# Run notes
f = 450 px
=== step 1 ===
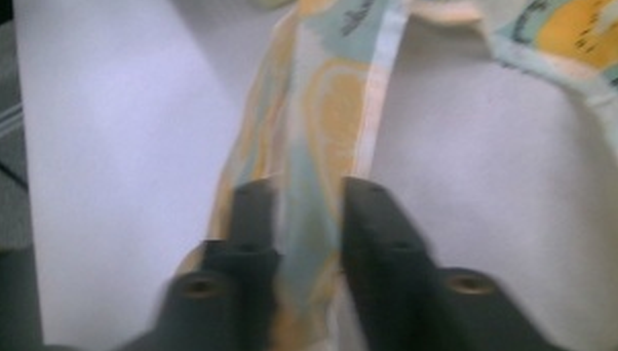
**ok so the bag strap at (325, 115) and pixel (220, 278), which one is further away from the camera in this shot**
bag strap at (325, 115)

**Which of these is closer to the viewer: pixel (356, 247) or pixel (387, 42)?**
pixel (356, 247)

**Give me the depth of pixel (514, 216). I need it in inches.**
5.6

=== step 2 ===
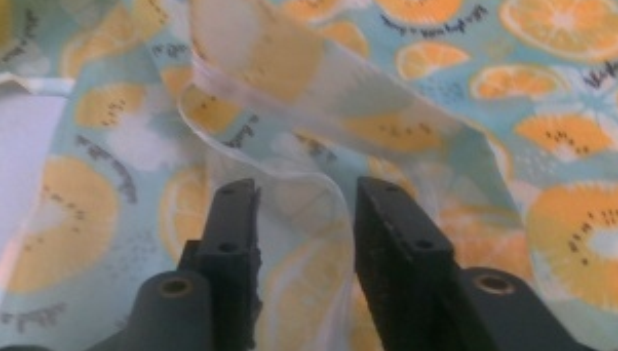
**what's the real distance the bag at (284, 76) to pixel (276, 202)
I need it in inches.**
1.8

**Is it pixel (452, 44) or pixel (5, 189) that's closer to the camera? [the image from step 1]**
pixel (452, 44)

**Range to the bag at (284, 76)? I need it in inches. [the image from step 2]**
6.1

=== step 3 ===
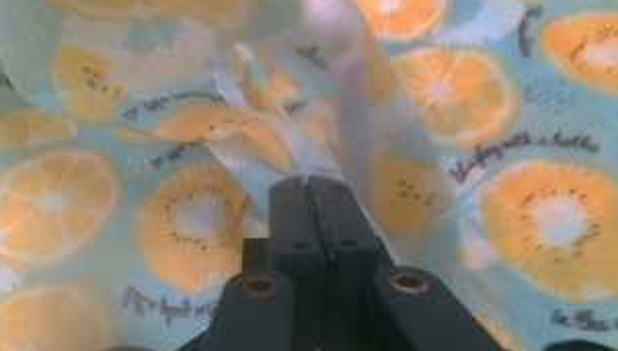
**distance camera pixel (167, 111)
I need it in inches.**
5.4

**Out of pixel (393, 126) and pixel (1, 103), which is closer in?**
pixel (393, 126)

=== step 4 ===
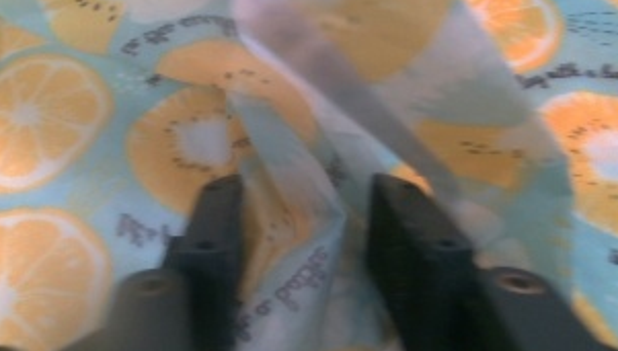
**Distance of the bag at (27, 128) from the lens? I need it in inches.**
4.9

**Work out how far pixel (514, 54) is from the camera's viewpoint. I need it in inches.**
5.9

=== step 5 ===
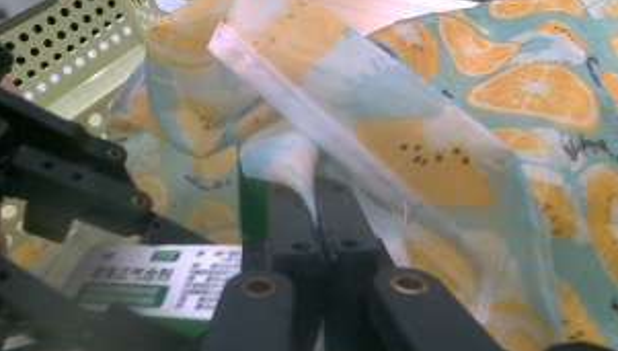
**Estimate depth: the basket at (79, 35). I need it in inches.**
16.9

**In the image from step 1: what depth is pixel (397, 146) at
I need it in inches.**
6.4

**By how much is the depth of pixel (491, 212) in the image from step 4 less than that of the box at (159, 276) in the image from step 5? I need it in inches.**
1.8

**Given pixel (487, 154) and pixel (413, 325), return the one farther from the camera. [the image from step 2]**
pixel (487, 154)

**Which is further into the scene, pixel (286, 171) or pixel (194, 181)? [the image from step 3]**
pixel (194, 181)

